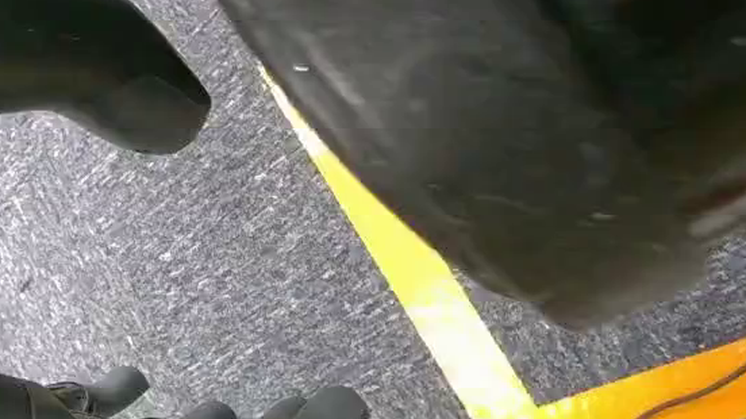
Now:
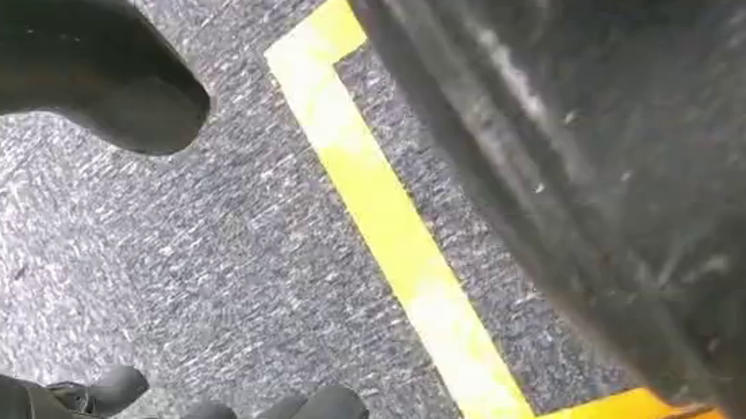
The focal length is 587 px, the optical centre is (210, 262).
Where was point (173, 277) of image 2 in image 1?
[174, 283]
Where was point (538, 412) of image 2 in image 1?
[539, 402]
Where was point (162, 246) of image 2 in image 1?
[162, 252]
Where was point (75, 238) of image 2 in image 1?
[77, 249]
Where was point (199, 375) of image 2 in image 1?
[203, 378]
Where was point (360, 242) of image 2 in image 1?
[354, 239]
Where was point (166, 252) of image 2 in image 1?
[166, 258]
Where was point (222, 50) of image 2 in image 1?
[212, 57]
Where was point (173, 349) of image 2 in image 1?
[176, 354]
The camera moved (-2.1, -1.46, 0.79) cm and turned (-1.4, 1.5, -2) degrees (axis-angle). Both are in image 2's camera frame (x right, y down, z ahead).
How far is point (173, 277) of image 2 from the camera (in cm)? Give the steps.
Match in image 1: (174, 283)
Lens distortion: small
Without the rotation = (174, 283) rotated by (1.4, -1.5, 2) degrees = (158, 267)
Shift in x = 158 − 173 = -15 px
Pixels from centre = 158 − 210 = -52 px
Depth = (focal length × move right − pixels from centre × move ahead) / shift = (587 × (-2.1) − (-52) × 0.79) / (-15) = (-1232.7 − (-41.08)) / (-15) = -1191.62 / (-15) = 79.4 cm
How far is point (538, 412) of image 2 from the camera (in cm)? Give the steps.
Match in image 1: (539, 402)
Lens distortion: small
Without the rotation = (539, 402) rotated by (1.4, -1.5, 2) degrees = (513, 396)
Shift in x = 513 − 538 = -25 px
Pixels from centre = 513 − 210 = 303 px
Depth = (focal length × move right − pixels from centre × move ahead) / shift = (587 × (-2.1) − 303 × 0.79) / (-25) = (-1232.7 − 239.37) / (-25) = -1472.07 / (-25) = 58.9 cm
